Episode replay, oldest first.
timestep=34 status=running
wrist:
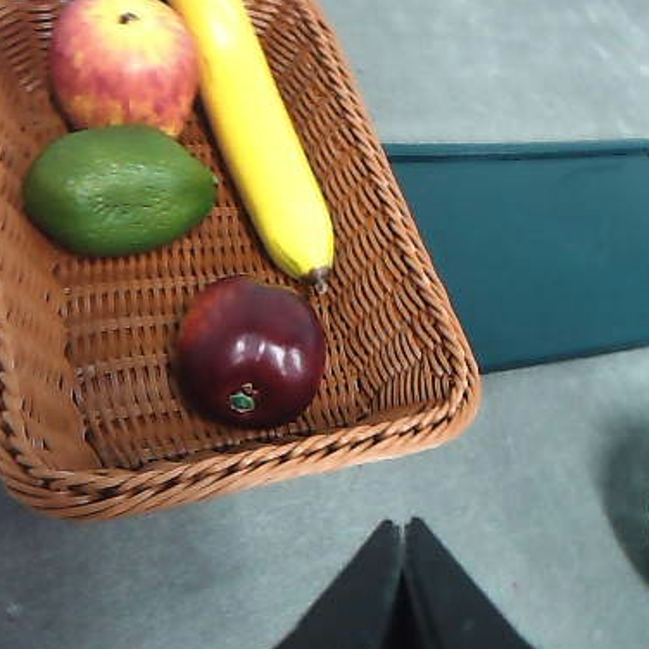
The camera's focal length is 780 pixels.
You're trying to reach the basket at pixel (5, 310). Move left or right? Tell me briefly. The basket at pixel (5, 310)? left.
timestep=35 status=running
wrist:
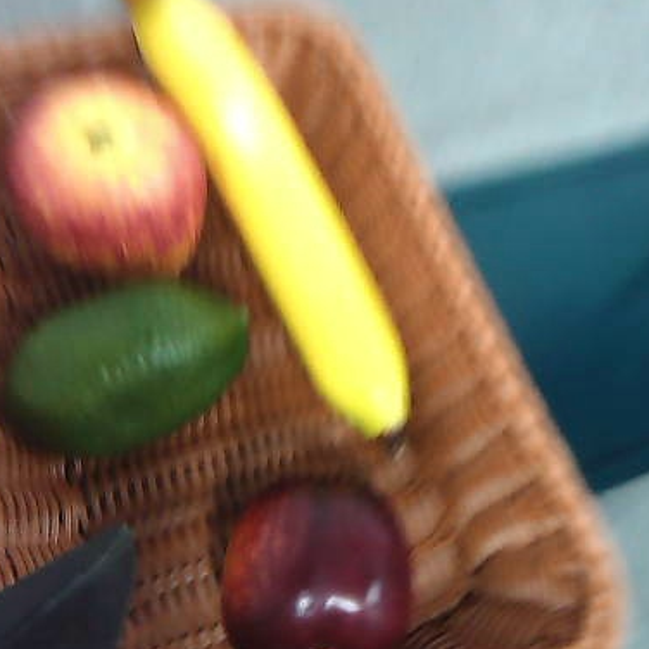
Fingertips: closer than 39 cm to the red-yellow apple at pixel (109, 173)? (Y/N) Y
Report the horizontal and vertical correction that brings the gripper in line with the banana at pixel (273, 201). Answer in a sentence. Adjust 5.2 cm to the left and 2.0 cm up.
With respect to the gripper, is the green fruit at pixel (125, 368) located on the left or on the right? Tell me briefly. Left for the green fruit at pixel (125, 368).
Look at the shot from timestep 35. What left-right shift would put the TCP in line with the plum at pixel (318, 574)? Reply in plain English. Roughly 2.8 cm to the left for the plum at pixel (318, 574).
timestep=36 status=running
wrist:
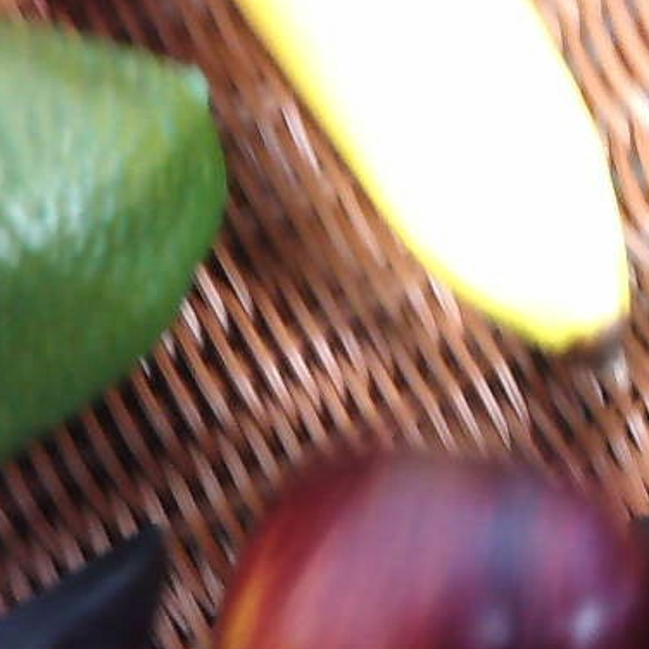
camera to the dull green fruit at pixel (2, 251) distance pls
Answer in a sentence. It's about 9.6 cm away.
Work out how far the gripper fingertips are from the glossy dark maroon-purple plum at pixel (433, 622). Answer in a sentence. That's about 3.4 cm.
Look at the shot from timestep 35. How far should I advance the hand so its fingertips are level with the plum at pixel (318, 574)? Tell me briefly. 9.9 cm from the fingertips.
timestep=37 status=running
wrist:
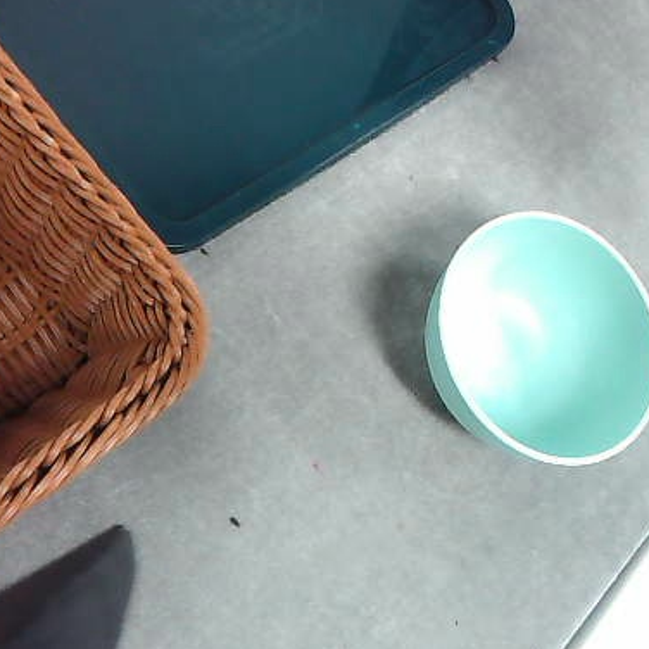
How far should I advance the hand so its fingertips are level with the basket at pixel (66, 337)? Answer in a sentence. That'd be 19.6 cm.
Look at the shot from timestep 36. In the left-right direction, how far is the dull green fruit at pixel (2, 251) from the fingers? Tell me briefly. Should be 5.0 cm to the left.
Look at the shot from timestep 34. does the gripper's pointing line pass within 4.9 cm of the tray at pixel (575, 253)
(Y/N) N
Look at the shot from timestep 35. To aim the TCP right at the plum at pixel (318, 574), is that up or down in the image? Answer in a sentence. Move down in the image.
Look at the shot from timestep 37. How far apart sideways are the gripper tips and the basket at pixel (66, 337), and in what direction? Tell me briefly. Approximately 13.8 cm to the left.
